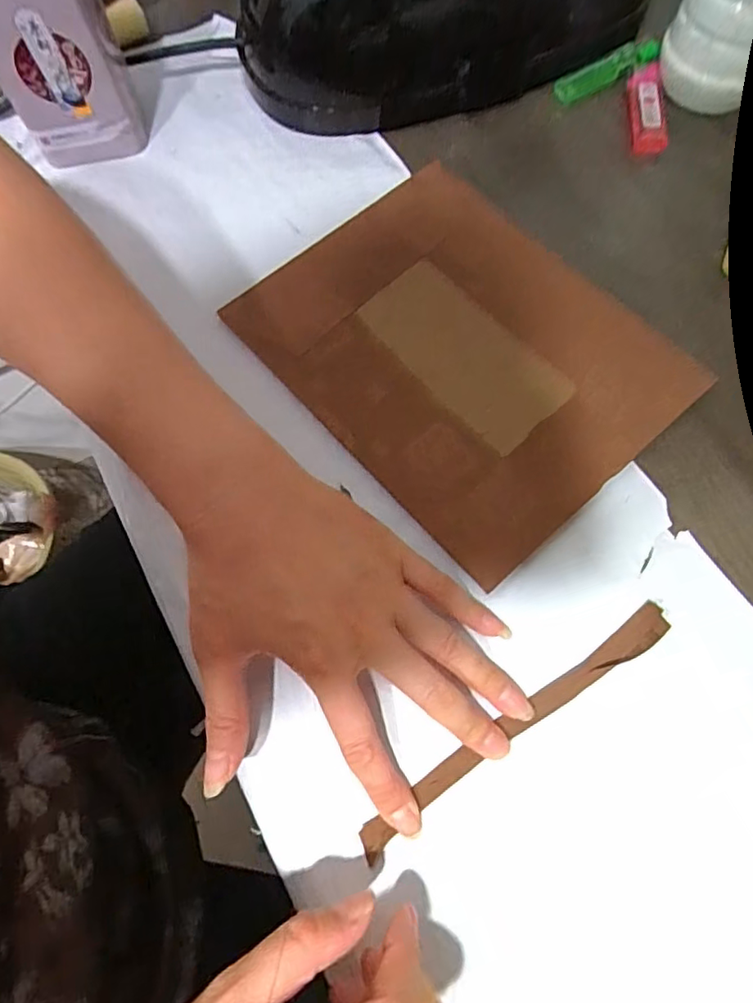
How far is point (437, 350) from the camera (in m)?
0.337
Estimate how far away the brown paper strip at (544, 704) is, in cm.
26.7
